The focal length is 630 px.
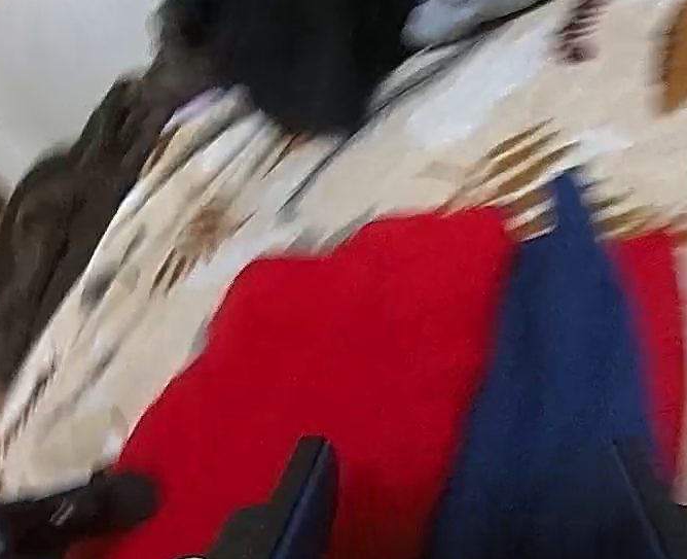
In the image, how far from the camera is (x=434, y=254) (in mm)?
199

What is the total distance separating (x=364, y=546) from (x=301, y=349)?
8.0 cm

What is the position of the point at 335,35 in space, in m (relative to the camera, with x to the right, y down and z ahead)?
(-0.011, -0.187, 0.465)

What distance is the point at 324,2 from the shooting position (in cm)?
46.0

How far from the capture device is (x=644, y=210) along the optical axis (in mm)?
221

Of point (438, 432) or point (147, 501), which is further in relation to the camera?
point (147, 501)

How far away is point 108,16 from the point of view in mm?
1011

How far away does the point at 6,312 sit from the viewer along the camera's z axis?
798mm

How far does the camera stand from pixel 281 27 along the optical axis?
50.0 cm

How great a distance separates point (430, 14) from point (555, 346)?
0.402m

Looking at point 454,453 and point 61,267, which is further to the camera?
point 61,267

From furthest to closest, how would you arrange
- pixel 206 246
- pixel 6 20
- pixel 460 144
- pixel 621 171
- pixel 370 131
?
pixel 6 20 > pixel 206 246 > pixel 370 131 > pixel 460 144 > pixel 621 171

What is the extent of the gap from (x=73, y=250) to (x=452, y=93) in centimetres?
59.1

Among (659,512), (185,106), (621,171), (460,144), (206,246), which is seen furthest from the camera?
(185,106)

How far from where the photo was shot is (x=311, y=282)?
0.782 feet

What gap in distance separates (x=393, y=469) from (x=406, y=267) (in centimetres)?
7.1

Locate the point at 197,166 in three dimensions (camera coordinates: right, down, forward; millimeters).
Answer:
(-163, -123, 684)

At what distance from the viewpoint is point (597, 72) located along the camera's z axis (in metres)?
0.308

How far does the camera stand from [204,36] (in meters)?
0.653

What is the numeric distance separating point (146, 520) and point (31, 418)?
0.500 meters

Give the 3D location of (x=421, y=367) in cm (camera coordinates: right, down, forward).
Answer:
(2.1, 2.4, 17.0)

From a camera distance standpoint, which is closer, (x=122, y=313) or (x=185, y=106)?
(x=122, y=313)

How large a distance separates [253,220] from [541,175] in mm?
276
